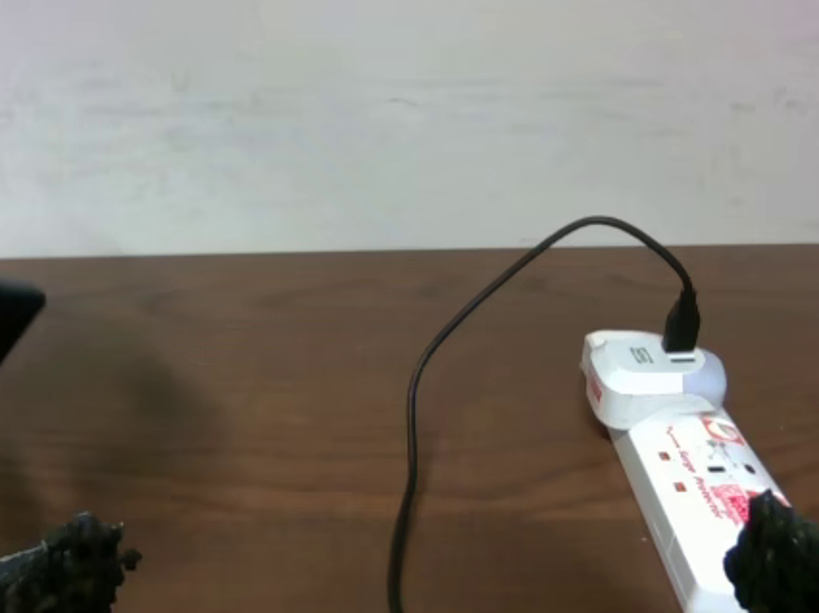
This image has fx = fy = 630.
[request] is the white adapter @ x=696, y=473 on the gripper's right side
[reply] yes
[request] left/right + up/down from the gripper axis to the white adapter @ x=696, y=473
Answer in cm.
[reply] right by 13.6 cm; down by 11.0 cm
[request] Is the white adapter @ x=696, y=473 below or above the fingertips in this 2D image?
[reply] above
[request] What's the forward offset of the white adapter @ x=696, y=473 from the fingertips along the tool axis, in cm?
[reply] 17.5 cm
